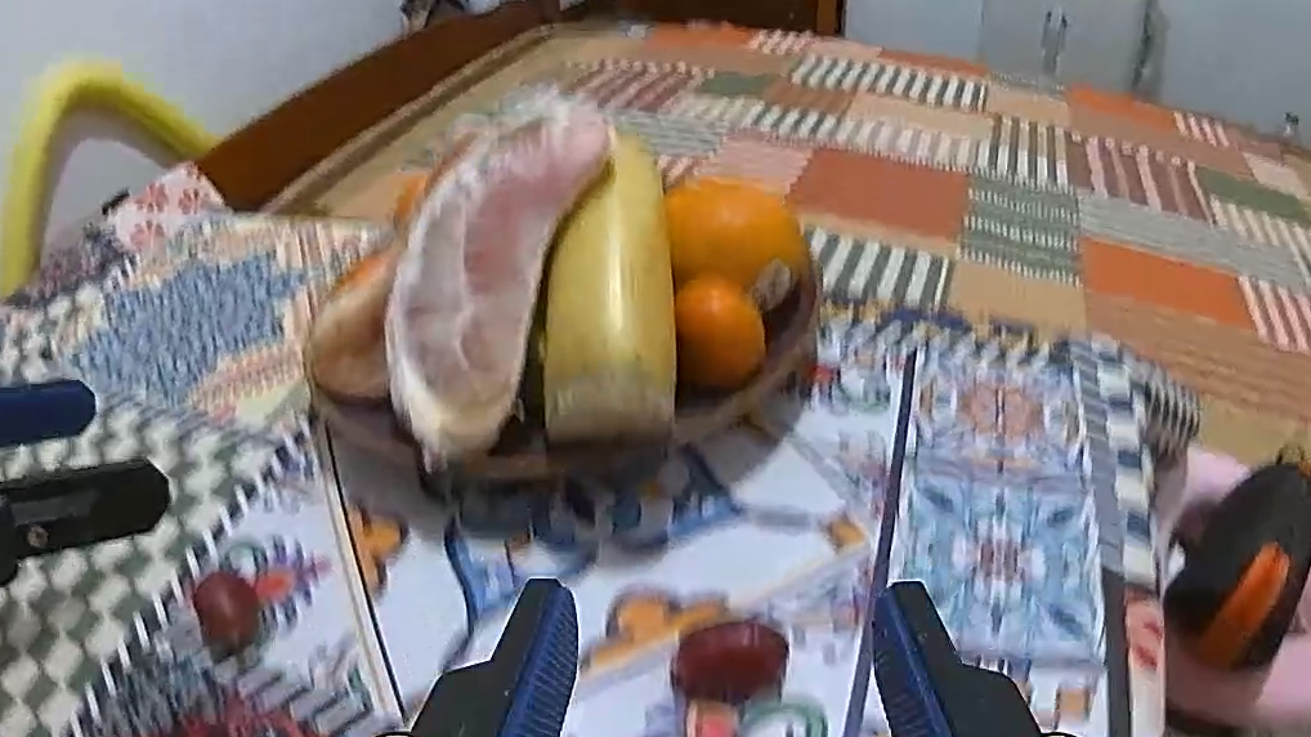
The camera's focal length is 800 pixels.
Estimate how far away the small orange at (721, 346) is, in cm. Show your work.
Real span ≈ 3.6 cm
Edge pixels: (717, 274), (724, 392)
Span in pixels = √((724 − 717)² + (392 − 274)²) = 118 px
Distance from the camera = focal length × real span / span in pixels = 800 × 3.6 / 118 = 24.4 cm
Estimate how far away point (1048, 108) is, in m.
1.021
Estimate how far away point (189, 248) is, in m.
0.391
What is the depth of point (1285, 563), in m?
0.292
